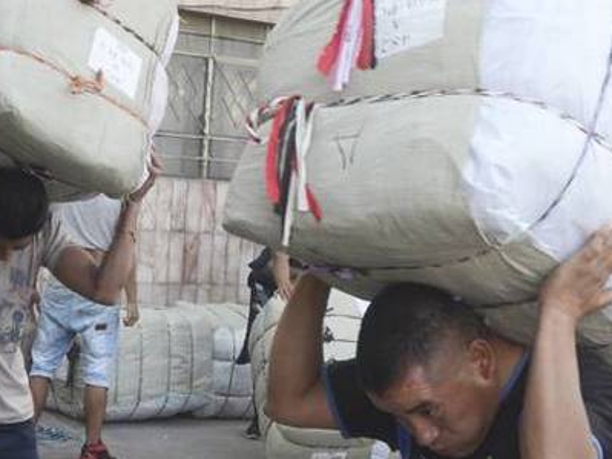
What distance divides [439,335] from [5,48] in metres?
1.56

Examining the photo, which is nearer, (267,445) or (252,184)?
(252,184)

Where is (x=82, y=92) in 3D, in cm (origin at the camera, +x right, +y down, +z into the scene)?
(-57, -35, 325)

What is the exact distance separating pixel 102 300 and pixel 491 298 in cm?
201

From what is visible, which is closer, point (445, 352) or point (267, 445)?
point (445, 352)

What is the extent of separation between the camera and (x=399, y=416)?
2323mm

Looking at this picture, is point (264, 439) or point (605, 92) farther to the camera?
point (264, 439)

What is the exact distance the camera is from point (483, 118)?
6.57 feet

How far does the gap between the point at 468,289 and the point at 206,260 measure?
6437 millimetres

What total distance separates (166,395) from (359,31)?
5773 millimetres

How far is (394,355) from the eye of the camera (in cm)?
223

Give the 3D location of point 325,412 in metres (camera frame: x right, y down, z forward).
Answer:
(0.04, 0.40, 2.78)

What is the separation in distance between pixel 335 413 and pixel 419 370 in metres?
0.57

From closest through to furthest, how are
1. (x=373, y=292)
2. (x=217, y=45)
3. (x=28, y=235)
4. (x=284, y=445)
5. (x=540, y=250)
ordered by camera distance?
(x=540, y=250), (x=373, y=292), (x=28, y=235), (x=284, y=445), (x=217, y=45)

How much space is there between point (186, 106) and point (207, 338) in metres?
1.63

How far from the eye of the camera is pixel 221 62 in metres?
8.51

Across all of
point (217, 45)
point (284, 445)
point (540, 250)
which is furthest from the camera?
point (217, 45)

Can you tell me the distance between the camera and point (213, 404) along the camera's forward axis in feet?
26.2

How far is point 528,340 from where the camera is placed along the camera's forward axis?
7.71 ft

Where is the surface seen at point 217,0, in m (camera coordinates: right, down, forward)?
(-0.59, -1.52, 8.37)

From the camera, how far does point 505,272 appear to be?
2.12 metres

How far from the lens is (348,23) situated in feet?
7.35

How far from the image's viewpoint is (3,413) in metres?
3.62
